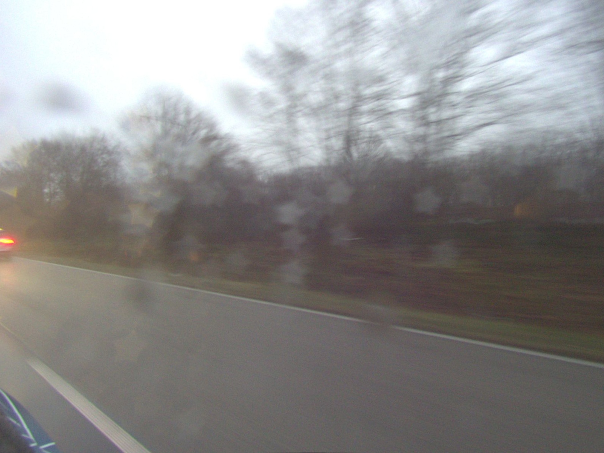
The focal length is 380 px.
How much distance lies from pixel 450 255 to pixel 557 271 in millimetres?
2299

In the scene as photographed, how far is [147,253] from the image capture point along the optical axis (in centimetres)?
1942

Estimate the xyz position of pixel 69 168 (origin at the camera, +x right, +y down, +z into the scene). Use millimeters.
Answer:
(-21714, -5236, 36016)

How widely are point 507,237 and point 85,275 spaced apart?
13.3m

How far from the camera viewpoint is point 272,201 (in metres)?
15.3

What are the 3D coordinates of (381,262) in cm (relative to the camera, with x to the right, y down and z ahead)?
(216, 94, 1010)

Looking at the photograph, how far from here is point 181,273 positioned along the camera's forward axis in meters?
13.3

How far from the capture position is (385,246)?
10.8 meters

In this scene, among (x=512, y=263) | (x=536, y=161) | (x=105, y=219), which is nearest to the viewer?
(x=512, y=263)

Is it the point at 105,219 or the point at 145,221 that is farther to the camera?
the point at 105,219

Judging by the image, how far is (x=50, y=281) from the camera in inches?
466

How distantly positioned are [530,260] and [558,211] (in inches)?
57.9

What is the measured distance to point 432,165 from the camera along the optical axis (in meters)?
10.5

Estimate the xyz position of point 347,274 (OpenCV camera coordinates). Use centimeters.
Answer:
(128, 130, 1050)

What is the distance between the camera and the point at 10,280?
1232cm

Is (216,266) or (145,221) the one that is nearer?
(216,266)

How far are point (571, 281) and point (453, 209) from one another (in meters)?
4.80

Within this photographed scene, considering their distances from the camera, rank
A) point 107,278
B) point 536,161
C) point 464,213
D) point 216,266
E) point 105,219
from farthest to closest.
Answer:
point 105,219, point 216,266, point 107,278, point 464,213, point 536,161

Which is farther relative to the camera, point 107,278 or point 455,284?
point 107,278

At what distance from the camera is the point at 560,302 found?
6.91m

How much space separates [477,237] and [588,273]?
2677 mm

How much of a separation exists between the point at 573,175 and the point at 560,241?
1.46 metres

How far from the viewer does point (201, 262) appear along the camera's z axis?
1527 cm
